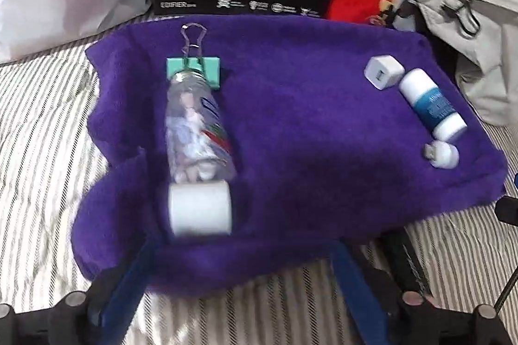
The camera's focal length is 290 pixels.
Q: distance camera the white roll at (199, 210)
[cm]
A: 14.4 cm
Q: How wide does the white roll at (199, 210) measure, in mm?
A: 33 mm
